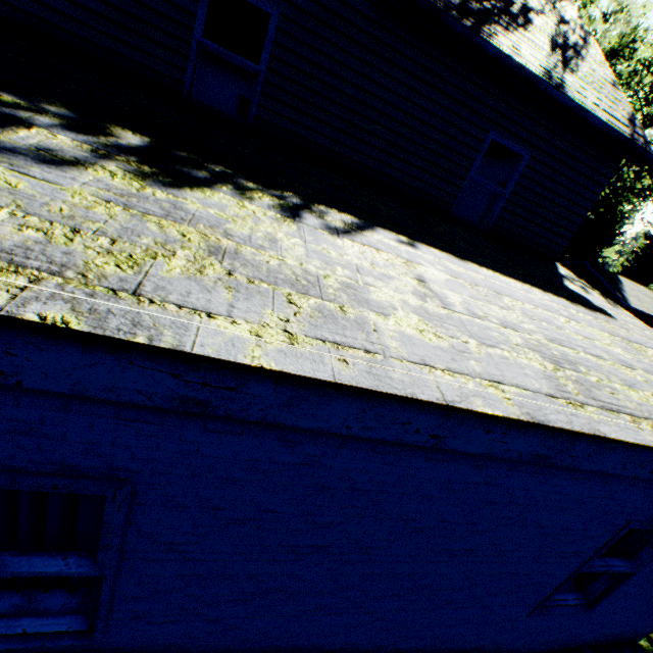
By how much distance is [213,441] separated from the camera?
1585mm

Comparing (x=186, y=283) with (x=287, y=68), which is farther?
(x=287, y=68)

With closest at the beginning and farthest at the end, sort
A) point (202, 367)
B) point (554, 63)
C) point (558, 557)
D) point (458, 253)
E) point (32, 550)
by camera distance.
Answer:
1. point (202, 367)
2. point (32, 550)
3. point (558, 557)
4. point (458, 253)
5. point (554, 63)

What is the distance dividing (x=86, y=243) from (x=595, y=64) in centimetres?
1103

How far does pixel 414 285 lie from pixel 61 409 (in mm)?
2322

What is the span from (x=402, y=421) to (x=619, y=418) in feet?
5.49

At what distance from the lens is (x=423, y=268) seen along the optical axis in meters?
3.08

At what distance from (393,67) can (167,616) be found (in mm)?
7135

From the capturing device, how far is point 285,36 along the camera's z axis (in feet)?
15.8

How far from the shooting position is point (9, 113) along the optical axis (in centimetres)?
212

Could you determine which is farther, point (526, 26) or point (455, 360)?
point (526, 26)

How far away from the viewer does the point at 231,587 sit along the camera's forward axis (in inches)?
86.0

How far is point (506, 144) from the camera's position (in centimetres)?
610

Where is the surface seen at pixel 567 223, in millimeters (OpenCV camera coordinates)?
(5269, -2239, 7129)

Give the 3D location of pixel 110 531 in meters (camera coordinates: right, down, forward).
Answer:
(-1.14, 1.08, 1.72)

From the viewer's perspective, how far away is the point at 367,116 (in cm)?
547

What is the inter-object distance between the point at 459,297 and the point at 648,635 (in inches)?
259

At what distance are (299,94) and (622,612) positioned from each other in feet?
27.6

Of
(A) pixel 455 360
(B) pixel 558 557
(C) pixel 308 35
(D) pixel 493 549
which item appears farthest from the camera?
(C) pixel 308 35

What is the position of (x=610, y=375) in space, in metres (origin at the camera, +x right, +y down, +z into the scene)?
(2.45, 0.43, 2.82)

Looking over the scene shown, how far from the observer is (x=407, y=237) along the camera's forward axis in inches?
149

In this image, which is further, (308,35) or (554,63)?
(554,63)

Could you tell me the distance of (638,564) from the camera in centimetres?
346
